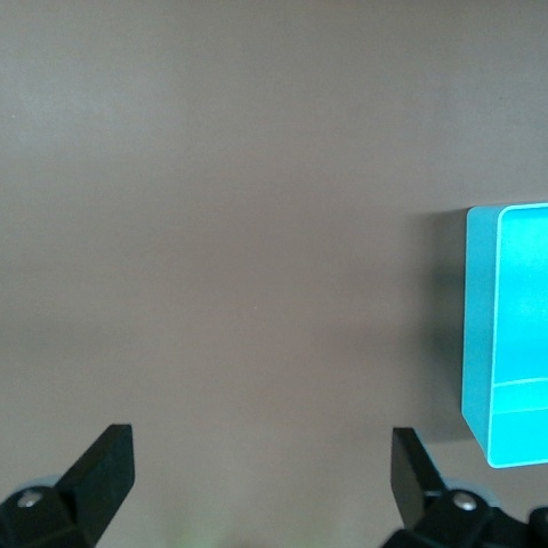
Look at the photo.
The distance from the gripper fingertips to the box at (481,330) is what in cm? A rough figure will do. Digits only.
44
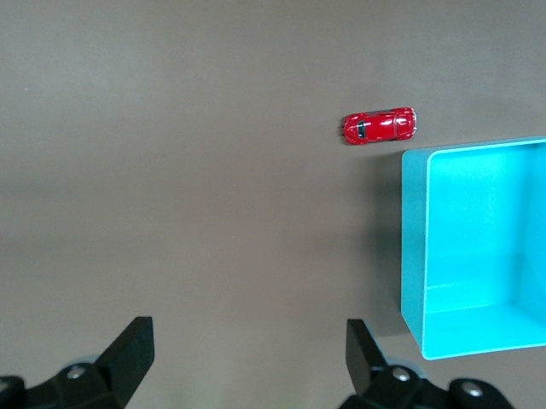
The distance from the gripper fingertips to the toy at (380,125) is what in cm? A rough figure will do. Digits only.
40
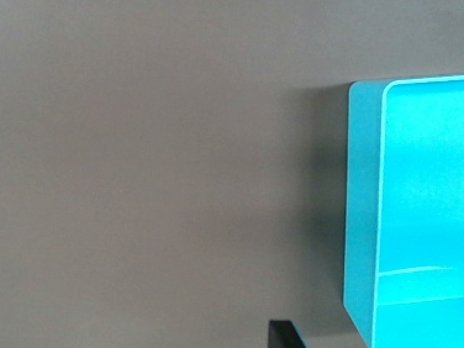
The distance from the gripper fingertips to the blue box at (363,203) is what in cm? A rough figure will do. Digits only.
44
